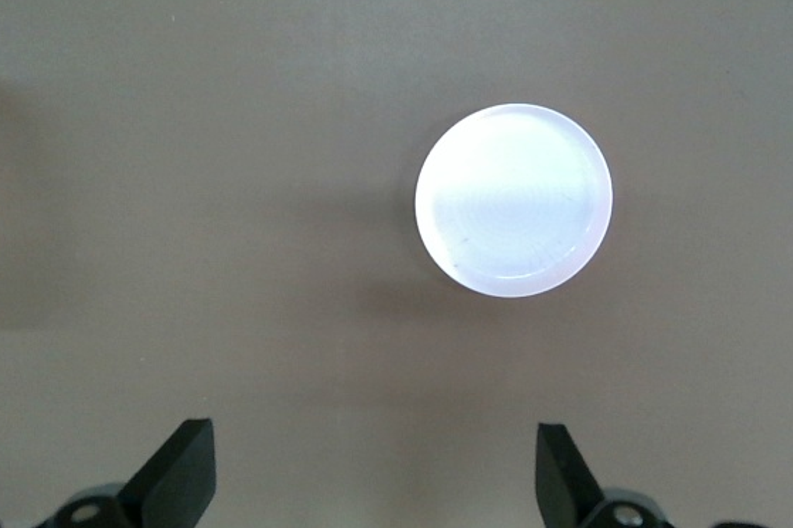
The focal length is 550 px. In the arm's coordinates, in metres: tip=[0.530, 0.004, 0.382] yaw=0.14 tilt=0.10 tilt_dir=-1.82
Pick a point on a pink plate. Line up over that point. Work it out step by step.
Pink plate: pixel (514, 200)
Going straight down, the gripper lands at: (415, 219)
Error right in the picture ≈ 0.094 m
Error up in the picture ≈ 0.015 m
Picture right, in the arm's axes = (cos(yaw), sin(yaw)) = (cos(0.14), sin(0.14)) = (0.990, 0.140)
Picture up, in the arm's axes = (-sin(yaw), cos(yaw)) = (-0.140, 0.990)
Move = error right × picture right + error up × picture up = 0.094 × (0.990, 0.140) + 0.015 × (-0.140, 0.990) = (0.091, 0.028) m
Goal = tip + move = (0.530, 0.004) + (0.091, 0.028) = (0.621, 0.032) m
Length of the move = √(0.091² + 0.028²) = 0.095 m
Lined up to begin with (within 0.02 m)? 0.095 ≥ 0.02, so no
